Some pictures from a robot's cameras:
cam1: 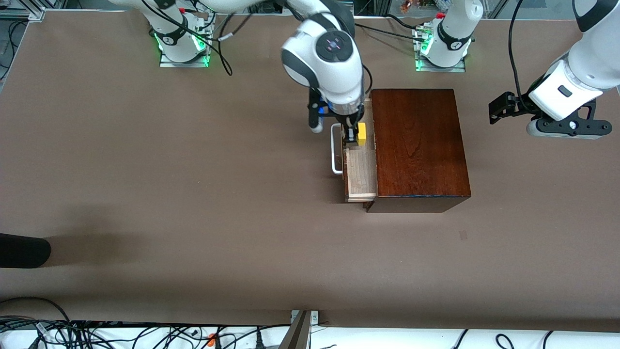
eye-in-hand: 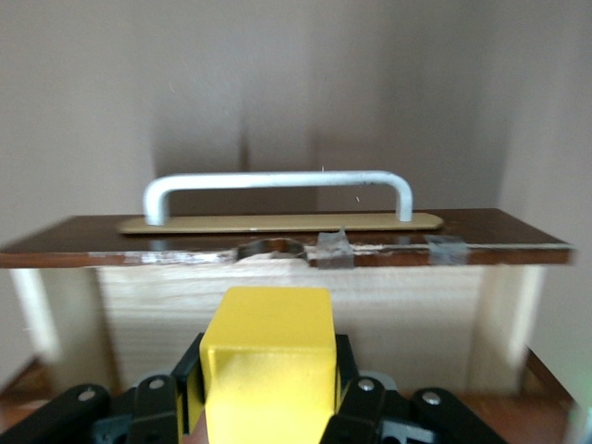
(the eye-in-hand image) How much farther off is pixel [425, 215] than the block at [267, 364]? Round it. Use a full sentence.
From the camera, pixel [425, 215] is more distant than the block at [267, 364] by 4 inches.
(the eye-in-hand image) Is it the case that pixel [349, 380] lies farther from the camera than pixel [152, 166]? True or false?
false
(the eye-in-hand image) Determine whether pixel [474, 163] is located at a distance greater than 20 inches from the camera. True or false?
false
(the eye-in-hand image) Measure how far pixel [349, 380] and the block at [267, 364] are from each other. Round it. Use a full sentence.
In the real scene, pixel [349, 380] and the block at [267, 364] are separated by 1 inch, point to point.
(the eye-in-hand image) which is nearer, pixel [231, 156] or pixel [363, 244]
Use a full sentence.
Of pixel [231, 156] and pixel [363, 244], the camera is closer to pixel [363, 244].
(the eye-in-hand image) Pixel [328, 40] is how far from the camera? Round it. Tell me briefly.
The camera depth at pixel [328, 40] is 13 inches.
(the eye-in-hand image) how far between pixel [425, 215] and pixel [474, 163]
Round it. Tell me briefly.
From pixel [425, 215] to pixel [474, 163] it is 7 inches.
